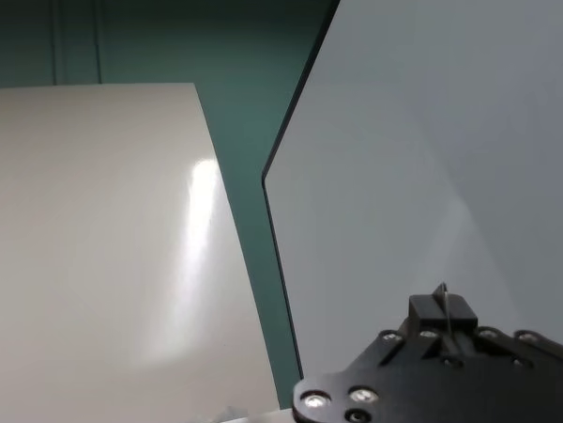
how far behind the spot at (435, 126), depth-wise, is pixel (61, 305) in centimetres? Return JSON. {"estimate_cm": 78.0}
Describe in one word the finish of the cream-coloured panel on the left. glossy
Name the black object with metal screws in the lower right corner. part of a robot gripper
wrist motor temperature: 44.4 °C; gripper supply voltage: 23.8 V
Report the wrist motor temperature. 44.4 °C
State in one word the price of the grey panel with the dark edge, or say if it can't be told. unknown
